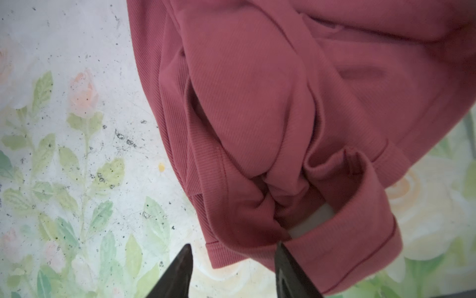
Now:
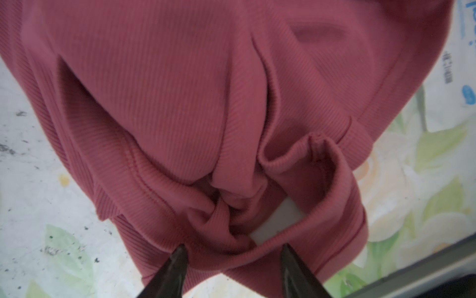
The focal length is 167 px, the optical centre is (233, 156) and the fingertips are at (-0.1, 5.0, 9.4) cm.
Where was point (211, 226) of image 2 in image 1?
[258, 214]
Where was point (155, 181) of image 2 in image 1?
[230, 171]
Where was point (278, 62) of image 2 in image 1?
[325, 95]
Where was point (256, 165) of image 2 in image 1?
[301, 170]
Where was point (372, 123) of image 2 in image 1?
[413, 147]
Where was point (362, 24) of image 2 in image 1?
[404, 64]
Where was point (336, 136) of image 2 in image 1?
[372, 155]
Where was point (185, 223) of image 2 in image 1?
[239, 208]
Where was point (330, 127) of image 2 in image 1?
[368, 146]
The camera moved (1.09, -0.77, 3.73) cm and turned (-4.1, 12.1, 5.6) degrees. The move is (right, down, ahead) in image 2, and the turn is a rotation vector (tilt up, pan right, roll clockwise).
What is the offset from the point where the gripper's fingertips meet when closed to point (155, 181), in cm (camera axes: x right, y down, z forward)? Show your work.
Match in image 1: (230, 171)
Lens distortion: small
With the camera's turn undone = (230, 171) rotated by (4.1, -12.1, -5.6) degrees = (195, 161)
Shift in x = 195 - 155 = 40 px
Pixels from centre = 195 - 233 = -38 px
Depth = (focal length * move right - pixels from centre * move ahead) / shift = (167 * 1.09 - (-38) * 3.73) / 40 = (182.03 - (-141.74)) / 40 = 323.77 / 40 = 8.1 cm
Right of the camera = (x - centre x) * depth / focal length = (155 - 233) * 8.1 / 167 = -3.8 cm
Down from the camera = (y - centre y) * depth / focal length = (181 - 156) * 8.1 / 167 = 1.2 cm
Offset = (right, down, depth) - fingertips = (-3.8, 1.2, 8.1) - (-0.1, 5.0, 9.4) = (-3.7, -3.8, -1.3) cm
Would the fingertips close on that exact spot? no
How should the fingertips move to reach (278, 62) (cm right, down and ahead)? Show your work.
Match in image 1: (325, 95)
Lens distortion: small
With the camera's turn undone = (325, 95) rotated by (4.1, -12.1, -5.6) degrees = (279, 80)
Shift in y = 80 - 62 = 18 px
Pixels from centre = 80 - 156 = -76 px
Depth = (focal length * move down - pixels from centre * move ahead) / shift = (167 * (-0.77) - (-76) * 3.73) / 18 = (-128.59 - (-283.48)) / 18 = 154.89 / 18 = 8.6 cm
Right of the camera ≈ 2.3 cm
Down from the camera ≈ -4.5 cm
Offset = (right, down, depth) - fingertips = (2.3, -4.5, 8.6) - (-0.1, 5.0, 9.4) = (2.4, -9.5, -0.8) cm
Would the fingertips close on that exact spot? no
